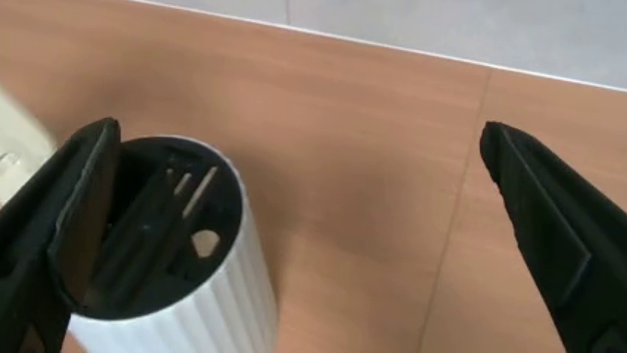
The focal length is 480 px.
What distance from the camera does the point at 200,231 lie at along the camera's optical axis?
12.96 inches

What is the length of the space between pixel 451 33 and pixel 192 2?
45.9 cm

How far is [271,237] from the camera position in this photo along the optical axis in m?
0.563

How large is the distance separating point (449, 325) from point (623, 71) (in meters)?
0.461

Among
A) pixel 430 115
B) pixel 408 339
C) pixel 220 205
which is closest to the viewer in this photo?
pixel 220 205

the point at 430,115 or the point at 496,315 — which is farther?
the point at 430,115

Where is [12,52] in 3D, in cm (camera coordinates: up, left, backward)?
(22.6, 55.0, -82.3)

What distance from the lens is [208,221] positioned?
33.2 centimetres

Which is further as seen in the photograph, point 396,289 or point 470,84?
point 470,84

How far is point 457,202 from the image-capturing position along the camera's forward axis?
0.596 meters

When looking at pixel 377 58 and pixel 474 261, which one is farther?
pixel 377 58

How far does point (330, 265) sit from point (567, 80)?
1.535 ft

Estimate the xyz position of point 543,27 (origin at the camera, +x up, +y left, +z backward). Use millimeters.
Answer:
(207, -314, -688)

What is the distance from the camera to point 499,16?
0.695 m

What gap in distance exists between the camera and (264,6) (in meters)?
0.818

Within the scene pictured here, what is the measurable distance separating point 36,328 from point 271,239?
48.8 cm

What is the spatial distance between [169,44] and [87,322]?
0.632m

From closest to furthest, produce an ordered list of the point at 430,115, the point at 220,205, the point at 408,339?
the point at 220,205 → the point at 408,339 → the point at 430,115

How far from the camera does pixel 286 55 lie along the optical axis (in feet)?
2.563

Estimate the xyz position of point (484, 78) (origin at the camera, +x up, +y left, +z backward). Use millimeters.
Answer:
(142, -243, -715)

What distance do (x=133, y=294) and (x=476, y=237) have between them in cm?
39.7

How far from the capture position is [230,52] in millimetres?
790

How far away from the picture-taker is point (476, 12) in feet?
2.297
